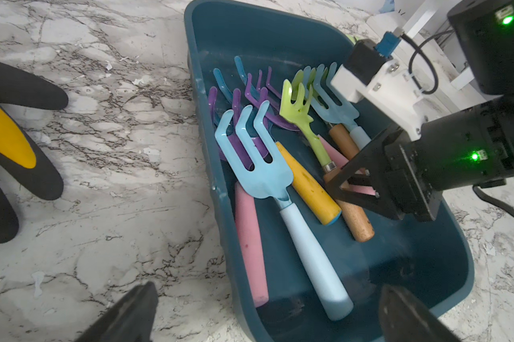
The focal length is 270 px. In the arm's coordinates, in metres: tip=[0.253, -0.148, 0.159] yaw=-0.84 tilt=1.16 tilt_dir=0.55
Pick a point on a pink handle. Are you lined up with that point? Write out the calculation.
Pink handle: pixel (245, 217)
Spot straight below the gripper: (191, 331)
Offset right in the image: about 0.031 m
Offset up in the image: about 0.081 m
Image right, in the arm's axes = (cos(yaw), sin(yaw)) = (cos(-0.84), sin(-0.84)) = (0.667, -0.745)
Image up, in the arm's axes = (-sin(yaw), cos(yaw)) = (0.745, 0.667)
Move = offset right * image right + offset up * image up = 0.031 * (0.667, -0.745) + 0.081 * (0.745, 0.667) = (0.081, 0.031) m
New position = tip + move = (0.253, -0.148) + (0.081, 0.031) = (0.334, -0.117) m
Distance to move = sqrt(0.081^2 + 0.031^2) = 0.087 m
Lined up (within 0.02 m)? 0.087 >= 0.02, so no
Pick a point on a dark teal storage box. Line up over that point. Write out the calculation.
Dark teal storage box: pixel (416, 255)
Spot straight below the gripper: (191, 331)
Offset right in the image: about 0.237 m
Offset up in the image: about 0.075 m
Image right, in the arm's axes = (cos(yaw), sin(yaw)) = (cos(-0.84), sin(-0.84)) = (0.667, -0.745)
Image up, in the arm's axes = (-sin(yaw), cos(yaw)) = (0.745, 0.667)
Move = offset right * image right + offset up * image up = 0.237 * (0.667, -0.745) + 0.075 * (0.745, 0.667) = (0.214, -0.127) m
New position = tip + move = (0.253, -0.148) + (0.214, -0.127) = (0.467, -0.275) m
Distance to move = sqrt(0.214^2 + (-0.127)^2) = 0.249 m
Lined up already (within 0.02 m)? 0.249 >= 0.02, so no
